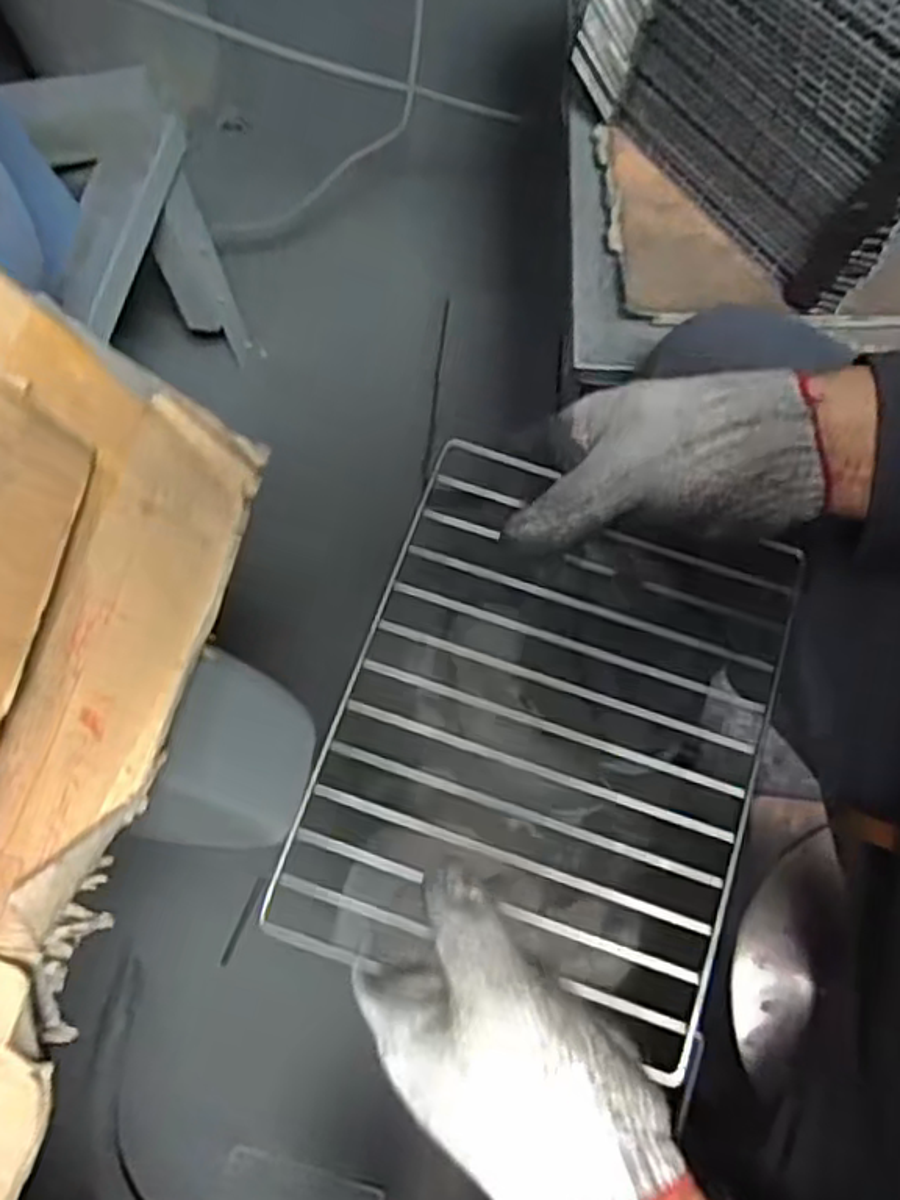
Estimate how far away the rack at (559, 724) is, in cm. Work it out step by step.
Edge pixels: (507, 452), (341, 960)
Actual size ~ 24.3 cm
Apparent size = sqrt((507 - 341)**2 + (960 - 452)**2) = 534 px
Focal length ~ 920 px
Depth = focal length * actual size / apparent size = 920 * 24.3 / 534 = 41.9 cm
